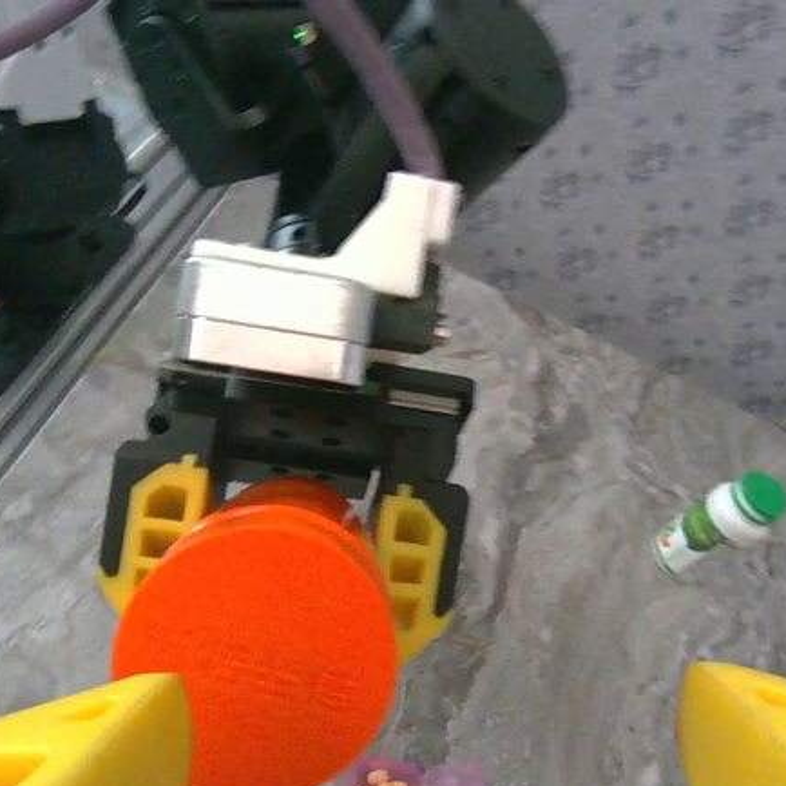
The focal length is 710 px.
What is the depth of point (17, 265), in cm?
45.1
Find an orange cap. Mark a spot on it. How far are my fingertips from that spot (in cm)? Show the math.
Where the fingertips would meet: pixel (434, 703), depth ≈ 9.3 cm
Orange cap: pixel (265, 607), depth ≈ 12.0 cm
Ahead = object depth - fingertip depth = 12.0 - 9.3 = 2.7 cm
Right of the fingertips ≈ -2.8 cm
Down from the fingertips ≈ -0.6 cm
Distance = √(ahead² + right² + down²) = √(2.7² + (-2.8)² + (-0.6)²) = 3.9 cm
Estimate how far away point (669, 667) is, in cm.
52.8
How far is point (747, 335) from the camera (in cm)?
79.0
